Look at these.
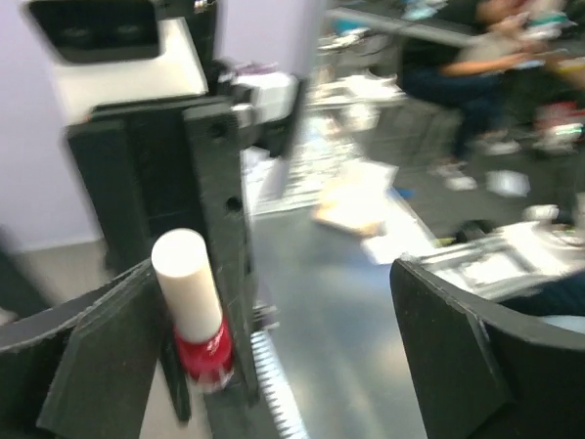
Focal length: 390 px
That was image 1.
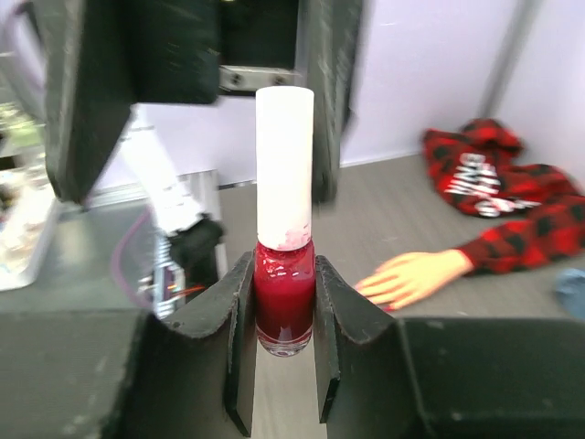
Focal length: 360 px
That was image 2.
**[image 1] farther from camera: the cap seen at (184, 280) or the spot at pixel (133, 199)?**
The spot at pixel (133, 199)

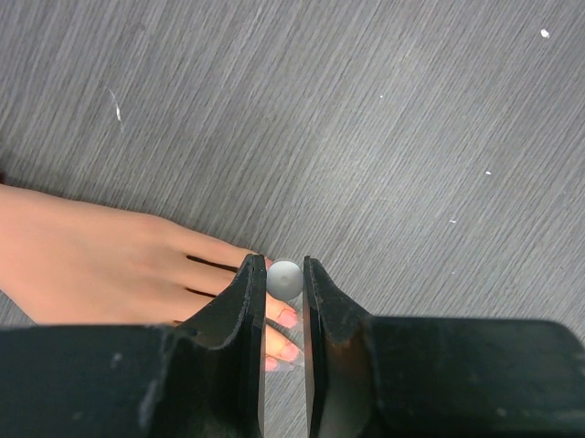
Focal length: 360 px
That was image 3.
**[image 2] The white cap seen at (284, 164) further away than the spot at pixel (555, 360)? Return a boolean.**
True

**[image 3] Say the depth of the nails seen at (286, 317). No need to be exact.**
Roughly 0.21 meters

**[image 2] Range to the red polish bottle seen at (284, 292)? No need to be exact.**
Roughly 0.11 meters

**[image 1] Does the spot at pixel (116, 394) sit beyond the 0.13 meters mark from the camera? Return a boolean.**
False

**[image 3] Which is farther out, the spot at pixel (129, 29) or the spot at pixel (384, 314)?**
The spot at pixel (384, 314)

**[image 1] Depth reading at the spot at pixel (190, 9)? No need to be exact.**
Roughly 0.15 meters

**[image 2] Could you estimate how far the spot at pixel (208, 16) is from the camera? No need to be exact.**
Roughly 0.14 meters

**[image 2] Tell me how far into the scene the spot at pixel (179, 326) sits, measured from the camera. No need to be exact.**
Roughly 0.07 meters

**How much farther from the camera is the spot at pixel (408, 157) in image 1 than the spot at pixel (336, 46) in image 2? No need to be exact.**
2.66 meters

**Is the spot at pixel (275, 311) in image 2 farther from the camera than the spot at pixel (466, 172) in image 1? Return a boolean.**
False

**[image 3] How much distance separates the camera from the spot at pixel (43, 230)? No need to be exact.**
Roughly 0.17 meters

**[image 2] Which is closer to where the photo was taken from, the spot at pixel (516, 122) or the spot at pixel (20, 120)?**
The spot at pixel (20, 120)

